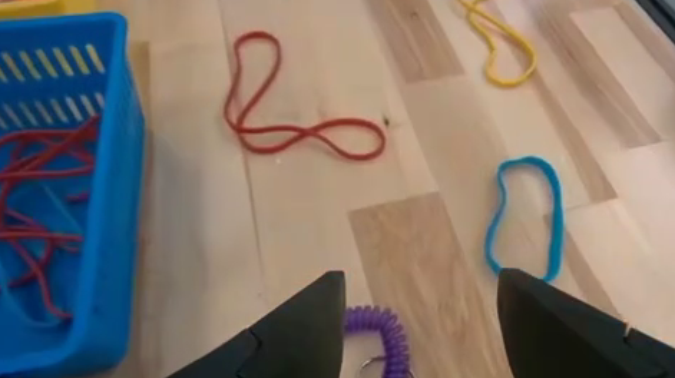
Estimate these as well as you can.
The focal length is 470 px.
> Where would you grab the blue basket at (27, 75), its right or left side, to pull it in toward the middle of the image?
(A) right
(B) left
A
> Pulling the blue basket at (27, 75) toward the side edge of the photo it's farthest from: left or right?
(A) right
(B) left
A
